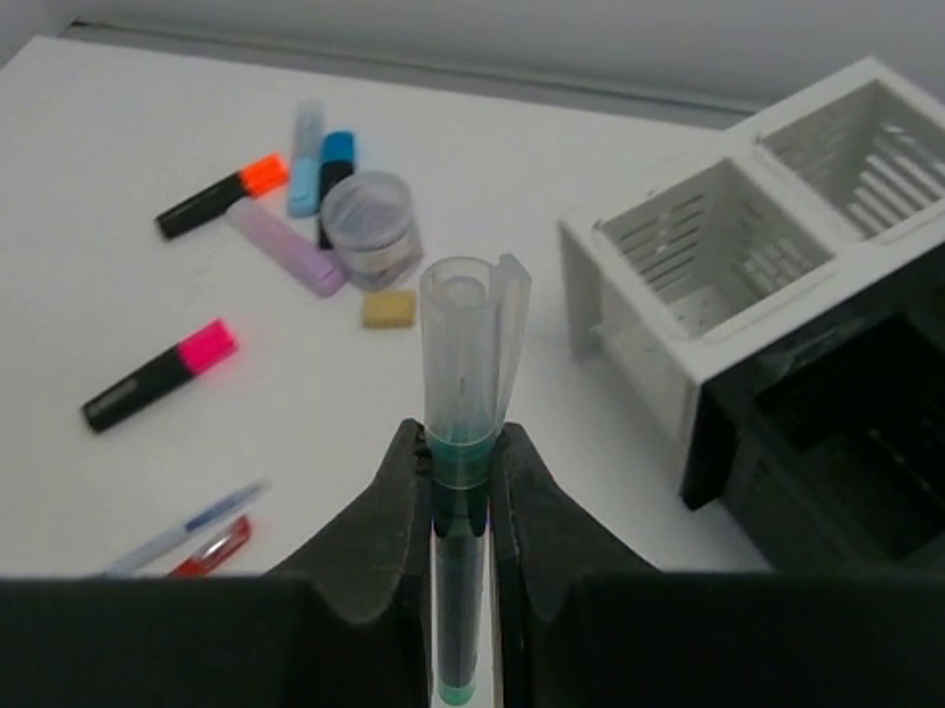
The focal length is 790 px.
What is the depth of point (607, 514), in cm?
41.7
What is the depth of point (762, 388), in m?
0.303
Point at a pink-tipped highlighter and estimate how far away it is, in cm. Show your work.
Position in the image: (213, 343)
Endpoints: (88, 421), (232, 332)
Apparent span = √((232 − 88)² + (421 − 332)²) = 169 px
Real span ≈ 10.4 cm
Depth = focal length × real span ÷ apparent span = 790 × 10.4 ÷ 169 = 48.6 cm
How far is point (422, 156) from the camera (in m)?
0.595
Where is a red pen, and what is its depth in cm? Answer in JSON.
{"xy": [231, 541], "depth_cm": 43.4}
